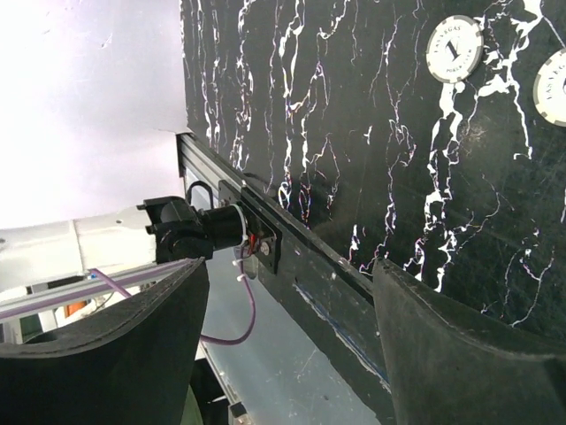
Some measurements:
The estimated depth of the spot at (53, 130) from the camera is 687 millimeters.
The vector from the spot at (333, 129) to the spot at (256, 274) has a length of 308 millimeters.
The distance between the camera and the spot at (82, 210) comes out to 775 millimeters.
From the lens, the spot at (256, 274) is about 600 millimeters away.
